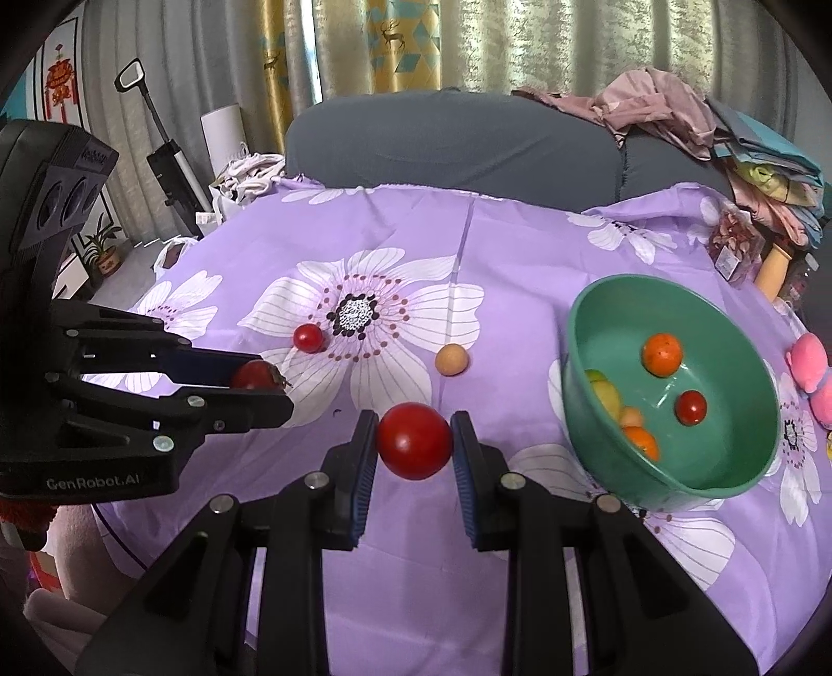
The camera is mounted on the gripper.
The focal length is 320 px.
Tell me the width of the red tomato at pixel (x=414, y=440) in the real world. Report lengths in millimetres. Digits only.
29

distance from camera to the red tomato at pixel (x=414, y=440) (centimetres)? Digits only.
10.4

